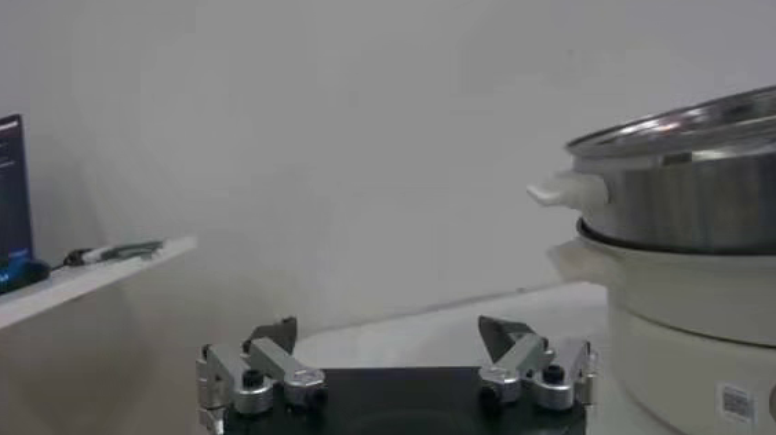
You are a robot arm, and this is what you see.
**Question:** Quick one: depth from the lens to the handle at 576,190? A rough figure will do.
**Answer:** It's roughly 13 in from the lens.

